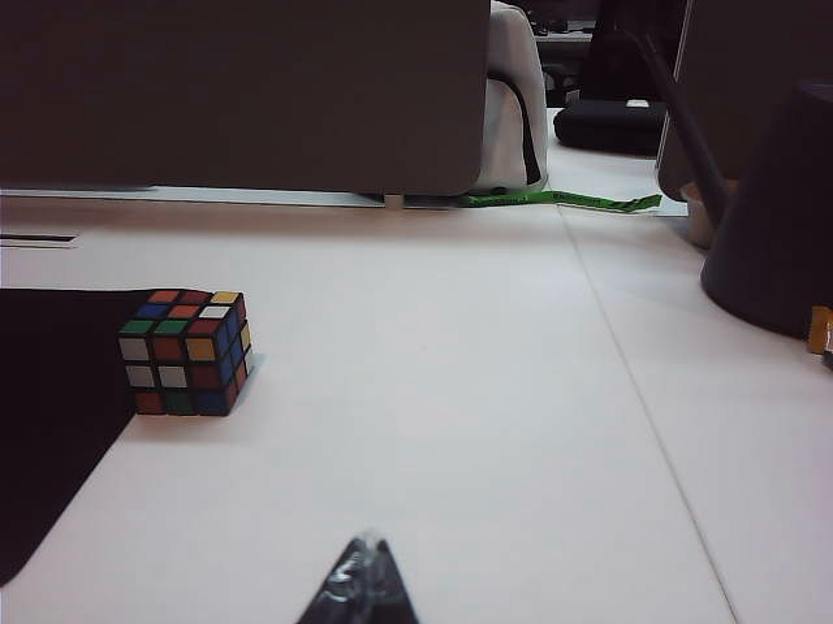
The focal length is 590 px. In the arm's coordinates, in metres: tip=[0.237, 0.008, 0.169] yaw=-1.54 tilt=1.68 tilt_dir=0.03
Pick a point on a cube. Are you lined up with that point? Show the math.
Cube: pixel (186, 352)
Spot straight below the gripper: below the image
Offset right in the image ≈ -0.132 m
Offset up in the image ≈ 0.229 m
Image right, in the arm's axes = (cos(yaw), sin(yaw)) = (cos(-1.54), sin(-1.54)) = (0.031, -1.000)
Image up, in the arm's axes = (-sin(yaw), cos(yaw)) = (1.000, 0.031)
Move = offset right * image right + offset up * image up = -0.132 * (0.031, -1.000) + 0.229 * (1.000, 0.031) = (0.225, 0.139) m
New position = tip + move = (0.237, 0.008) + (0.225, 0.139) = (0.462, 0.147) m
Distance to move = sqrt(0.225^2 + 0.139^2) = 0.264 m
Lined up (within 0.02 m)? 0.264 >= 0.02, so no
